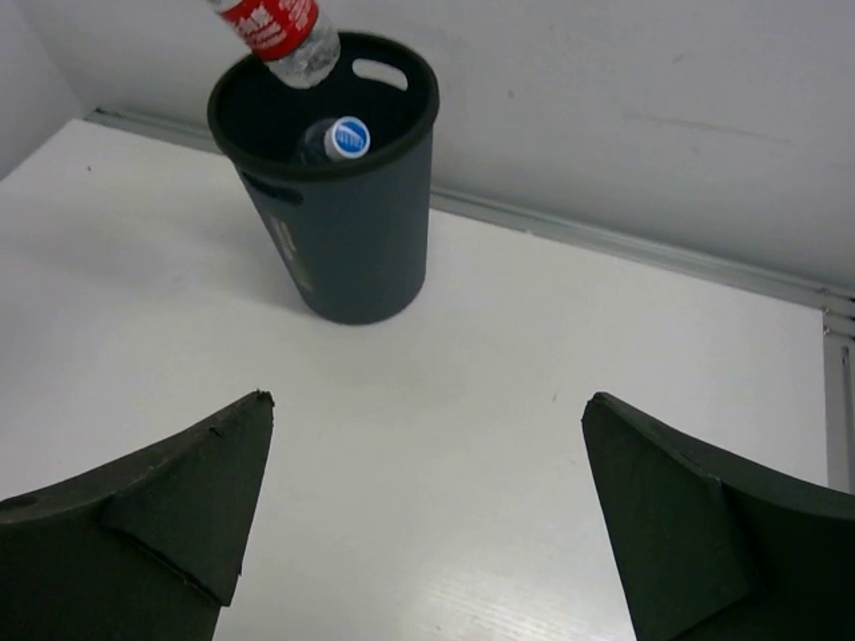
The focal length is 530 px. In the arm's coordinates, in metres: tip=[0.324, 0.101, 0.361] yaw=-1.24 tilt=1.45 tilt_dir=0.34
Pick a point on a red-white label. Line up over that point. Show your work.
Red-white label: at (274, 27)
Where the gripper would land: (444, 592)
Offset right in the picture ≈ -0.116 m
Offset up in the picture ≈ 0.331 m
Picture right, in the arm's axes = (cos(yaw), sin(yaw)) = (cos(-1.24), sin(-1.24)) = (0.325, -0.946)
Picture up, in the arm's axes = (-sin(yaw), cos(yaw)) = (0.946, 0.325)
Move = offset right × picture right + offset up × picture up = -0.116 × (0.325, -0.946) + 0.331 × (0.946, 0.325) = (0.275, 0.217) m
Goal = tip + move = (0.324, 0.101) + (0.275, 0.217) = (0.599, 0.318) m
Length of the move = √(0.275² + 0.217²) = 0.350 m
Lined up before moving (within 0.02 m)? 0.350 ≥ 0.02, so no
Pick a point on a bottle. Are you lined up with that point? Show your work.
Bottle: at (334, 139)
Where the gripper would land: (444, 592)
Offset right in the picture ≈ -0.078 m
Offset up in the picture ≈ 0.285 m
Picture right, in the arm's axes = (cos(yaw), sin(yaw)) = (cos(-1.24), sin(-1.24)) = (0.325, -0.946)
Picture up, in the arm's axes = (-sin(yaw), cos(yaw)) = (0.946, 0.325)
Move = offset right × picture right + offset up × picture up = -0.078 × (0.325, -0.946) + 0.285 × (0.946, 0.325) = (0.244, 0.166) m
Goal = tip + move = (0.324, 0.101) + (0.244, 0.166) = (0.568, 0.267) m
Length of the move = √(0.244² + 0.166²) = 0.295 m
Lined up (within 0.02 m)? 0.295 ≥ 0.02, so no
